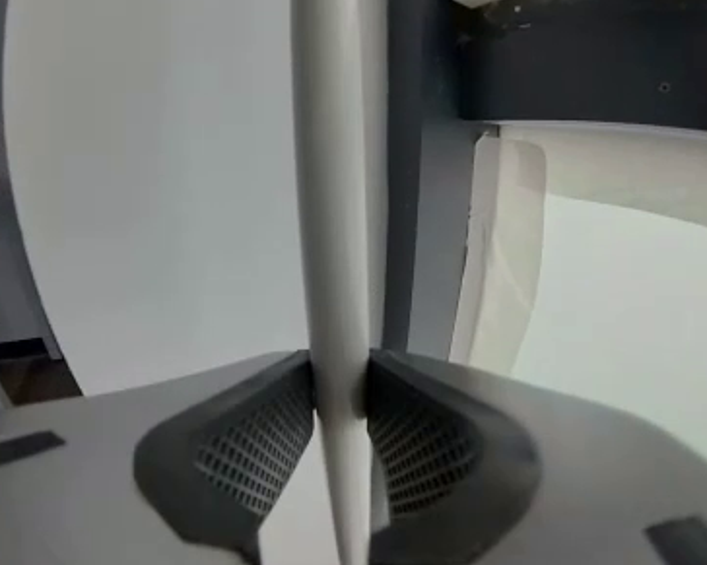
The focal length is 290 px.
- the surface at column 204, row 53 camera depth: 4.7 inches
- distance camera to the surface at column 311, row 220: 3.5 inches
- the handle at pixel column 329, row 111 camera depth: 2.9 inches
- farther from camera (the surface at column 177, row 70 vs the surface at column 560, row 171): The surface at column 560, row 171
